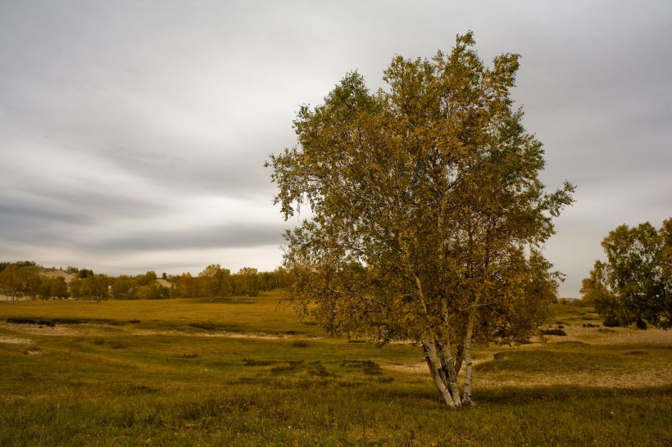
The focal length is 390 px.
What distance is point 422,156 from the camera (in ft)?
67.5

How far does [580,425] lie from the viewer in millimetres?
14359

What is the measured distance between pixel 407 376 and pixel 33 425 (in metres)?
32.7

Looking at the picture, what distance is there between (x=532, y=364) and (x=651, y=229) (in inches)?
1290

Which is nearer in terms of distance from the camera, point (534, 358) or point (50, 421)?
point (50, 421)

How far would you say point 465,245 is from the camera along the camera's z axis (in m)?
21.7

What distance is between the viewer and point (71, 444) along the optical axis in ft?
36.2

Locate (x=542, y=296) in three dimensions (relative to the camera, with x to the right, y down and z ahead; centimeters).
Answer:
(1168, 416, 2225)

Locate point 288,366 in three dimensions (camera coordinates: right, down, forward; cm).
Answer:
(-552, 1647, 4522)

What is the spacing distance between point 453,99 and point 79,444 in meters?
21.1

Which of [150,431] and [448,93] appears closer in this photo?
[150,431]

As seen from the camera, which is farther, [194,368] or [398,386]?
[194,368]

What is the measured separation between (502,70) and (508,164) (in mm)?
4902

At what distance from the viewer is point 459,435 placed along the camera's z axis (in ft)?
43.8

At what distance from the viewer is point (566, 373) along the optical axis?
39.1 metres

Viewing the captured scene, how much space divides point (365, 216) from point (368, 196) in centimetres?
127

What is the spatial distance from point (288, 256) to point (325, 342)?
59725 millimetres

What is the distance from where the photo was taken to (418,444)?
12.0 m

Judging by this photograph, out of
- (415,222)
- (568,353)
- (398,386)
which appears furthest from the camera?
(568,353)

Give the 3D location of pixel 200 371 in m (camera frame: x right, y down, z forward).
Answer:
(-13.40, 14.62, 38.81)

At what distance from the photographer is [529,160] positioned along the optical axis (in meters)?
21.8

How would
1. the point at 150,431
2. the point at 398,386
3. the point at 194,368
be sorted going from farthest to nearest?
the point at 194,368, the point at 398,386, the point at 150,431

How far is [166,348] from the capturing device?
57.6 metres
